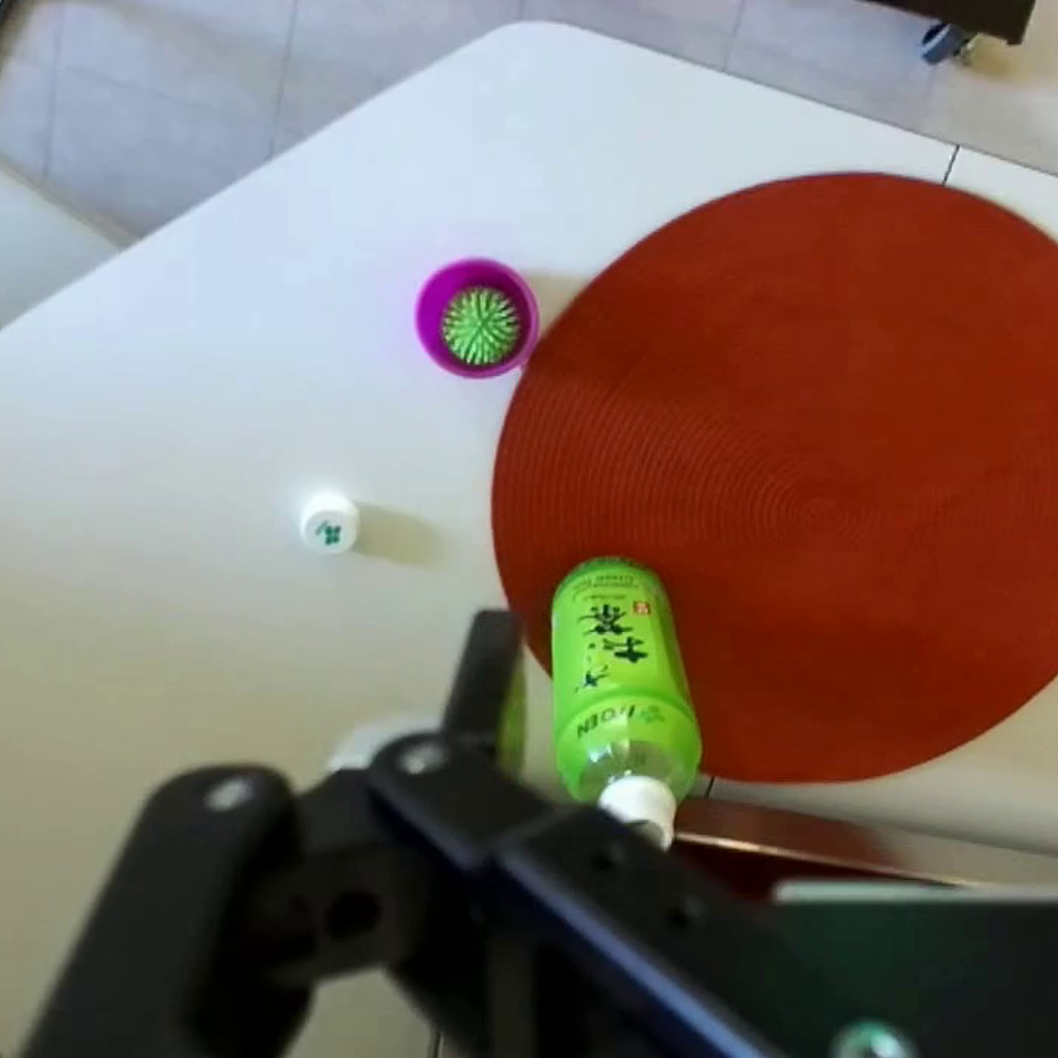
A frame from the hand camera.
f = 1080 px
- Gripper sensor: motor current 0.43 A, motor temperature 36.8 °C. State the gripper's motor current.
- The gripper's motor current is 0.43 A.
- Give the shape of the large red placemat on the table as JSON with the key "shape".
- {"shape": "circle"}
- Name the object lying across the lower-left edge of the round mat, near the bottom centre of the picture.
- It is a plastic bottle of green tea.
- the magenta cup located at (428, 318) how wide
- 6.0 centimeters
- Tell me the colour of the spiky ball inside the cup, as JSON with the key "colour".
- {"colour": "green"}
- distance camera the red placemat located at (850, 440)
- 58.2 centimeters
